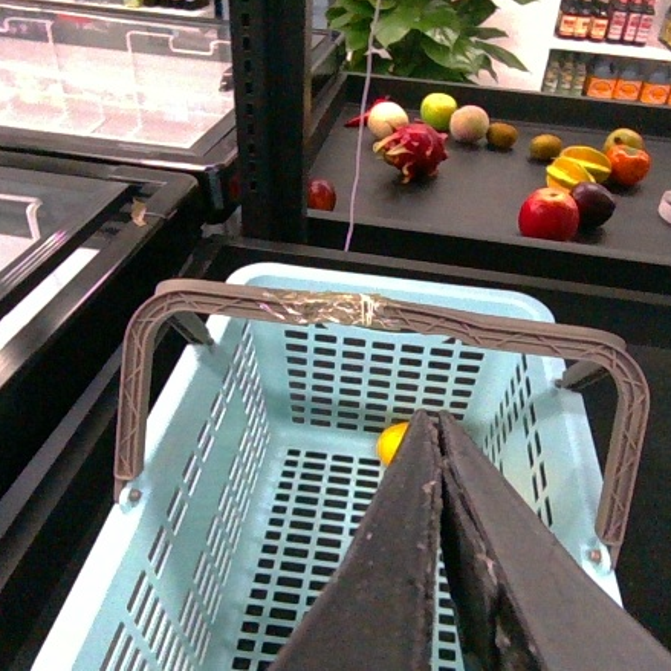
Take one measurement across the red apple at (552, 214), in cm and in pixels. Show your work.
Actual span ≈ 9.4 cm
Edge pixels: (521, 209), (578, 218)
Apparent span = √((578 − 521)² + (218 − 209)²) = 58 px
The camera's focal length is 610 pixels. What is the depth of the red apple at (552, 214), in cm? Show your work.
Distance from the camera = focal length × actual span / apparent span = 610 × 9.4 / 58 = 98.9 cm
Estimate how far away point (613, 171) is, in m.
1.224
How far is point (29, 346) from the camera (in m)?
0.525
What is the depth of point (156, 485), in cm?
37.7
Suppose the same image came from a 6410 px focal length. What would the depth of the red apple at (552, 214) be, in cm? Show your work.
Distance from the camera = focal length × actual span / apparent span = 6410 × 9.4 / 58 = 1038.9 cm
